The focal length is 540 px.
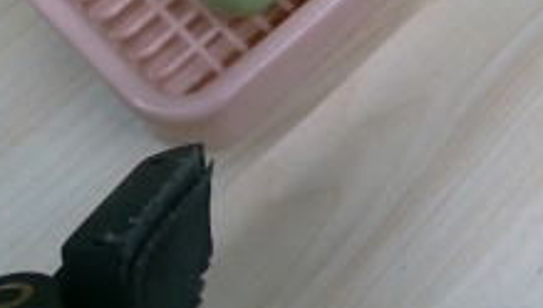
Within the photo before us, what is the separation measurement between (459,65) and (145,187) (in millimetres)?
133

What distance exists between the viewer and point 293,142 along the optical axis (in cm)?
17.8

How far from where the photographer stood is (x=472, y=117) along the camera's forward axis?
0.176m

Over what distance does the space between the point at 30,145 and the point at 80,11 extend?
0.156 feet

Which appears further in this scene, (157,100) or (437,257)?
(437,257)

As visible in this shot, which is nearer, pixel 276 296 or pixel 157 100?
pixel 157 100

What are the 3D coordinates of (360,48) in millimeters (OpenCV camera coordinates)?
(31, -36, 182)

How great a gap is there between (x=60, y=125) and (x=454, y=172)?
13.0 centimetres

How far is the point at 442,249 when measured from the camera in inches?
6.65

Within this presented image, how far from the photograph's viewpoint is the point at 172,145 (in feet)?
0.567

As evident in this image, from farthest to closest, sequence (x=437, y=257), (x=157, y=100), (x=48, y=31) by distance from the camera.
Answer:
(x=48, y=31) > (x=437, y=257) > (x=157, y=100)

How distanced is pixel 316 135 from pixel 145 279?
112 millimetres

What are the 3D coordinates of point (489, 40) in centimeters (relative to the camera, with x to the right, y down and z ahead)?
(7.7, -4.0, 18.1)

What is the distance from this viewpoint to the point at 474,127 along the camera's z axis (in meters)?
0.175

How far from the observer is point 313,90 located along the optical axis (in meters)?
0.180

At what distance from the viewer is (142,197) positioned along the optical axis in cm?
8.0

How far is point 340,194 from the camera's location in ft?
0.570
